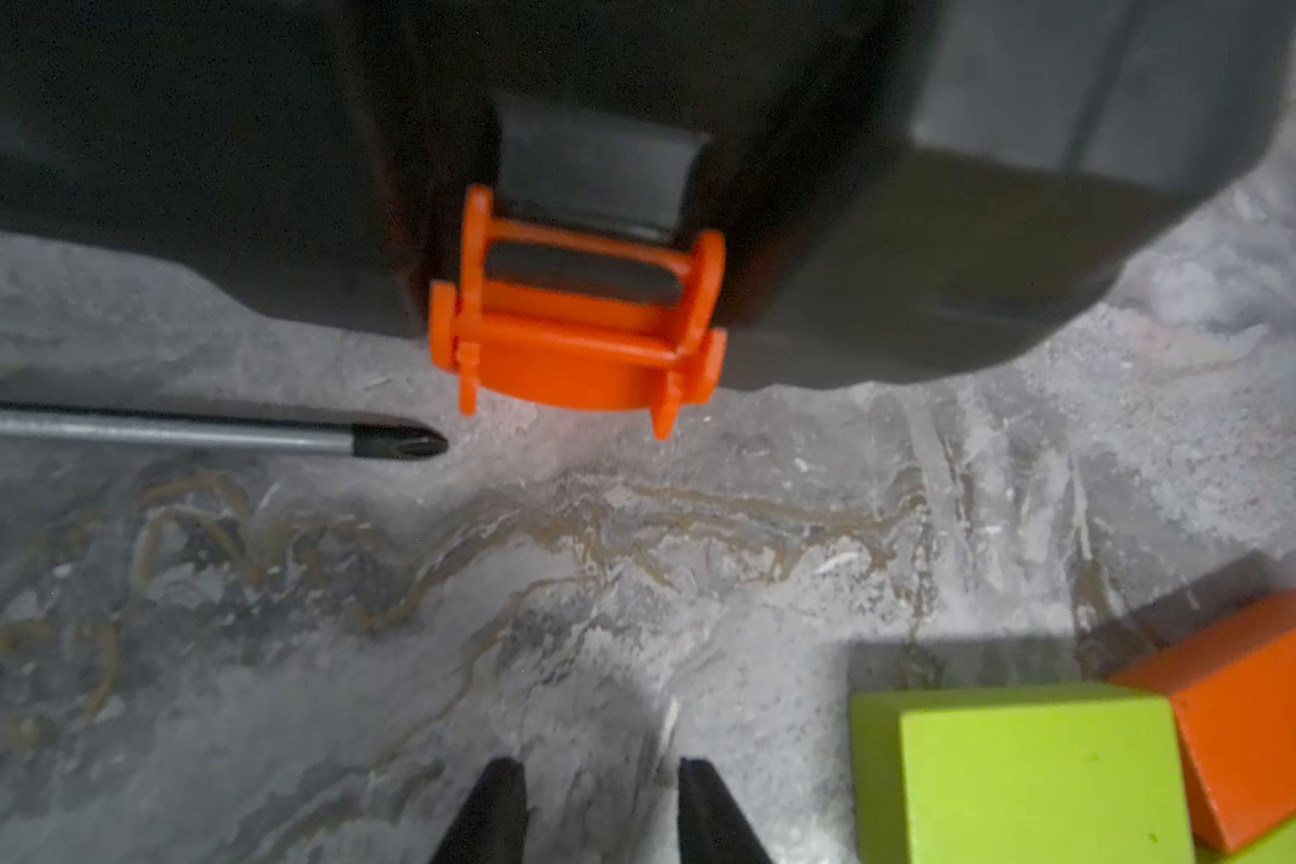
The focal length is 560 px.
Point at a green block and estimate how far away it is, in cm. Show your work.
Pixel: (1019, 790)
Edges: (856, 802), (1182, 779)
Apparent size = √((1182 - 856)² + (802 - 779)²) = 327 px
Actual size ≈ 5.8 cm
Depth = focal length · actual size / apparent size = 560 · 5.8 / 327 = 9.9 cm
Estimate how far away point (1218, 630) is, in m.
0.124
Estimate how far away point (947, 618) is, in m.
0.114
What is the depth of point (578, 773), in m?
0.095
